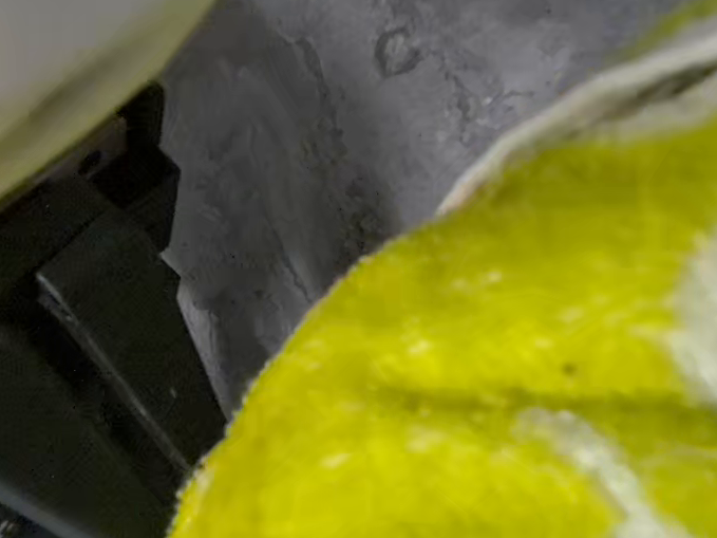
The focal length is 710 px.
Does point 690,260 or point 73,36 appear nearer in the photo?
point 73,36

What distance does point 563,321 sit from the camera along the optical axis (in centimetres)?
7.5

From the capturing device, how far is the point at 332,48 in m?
0.199

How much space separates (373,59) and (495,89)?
3.6 centimetres

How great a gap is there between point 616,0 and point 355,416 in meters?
0.118

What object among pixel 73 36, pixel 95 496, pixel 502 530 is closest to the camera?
pixel 73 36

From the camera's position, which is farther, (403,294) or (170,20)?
(403,294)

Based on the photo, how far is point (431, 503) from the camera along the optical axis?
0.073 meters

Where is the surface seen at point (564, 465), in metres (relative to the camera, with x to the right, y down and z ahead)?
(0.019, 0.017, 0.070)

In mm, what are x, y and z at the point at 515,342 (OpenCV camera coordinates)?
(15, 7, 77)

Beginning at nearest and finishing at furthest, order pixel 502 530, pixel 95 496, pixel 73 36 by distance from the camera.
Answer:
pixel 73 36 → pixel 502 530 → pixel 95 496

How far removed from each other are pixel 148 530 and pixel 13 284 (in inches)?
1.67

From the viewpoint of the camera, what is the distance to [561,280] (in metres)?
0.077

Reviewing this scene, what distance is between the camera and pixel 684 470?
0.067 metres

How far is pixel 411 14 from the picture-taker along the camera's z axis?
189 millimetres

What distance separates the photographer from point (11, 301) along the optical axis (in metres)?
0.105

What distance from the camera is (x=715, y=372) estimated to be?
7.0 centimetres

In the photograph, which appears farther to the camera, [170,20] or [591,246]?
[591,246]

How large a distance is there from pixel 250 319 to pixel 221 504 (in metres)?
0.109

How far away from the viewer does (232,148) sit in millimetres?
209

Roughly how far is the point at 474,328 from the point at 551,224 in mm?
13

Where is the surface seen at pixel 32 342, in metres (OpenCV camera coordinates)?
(-0.054, 0.011, 0.109)
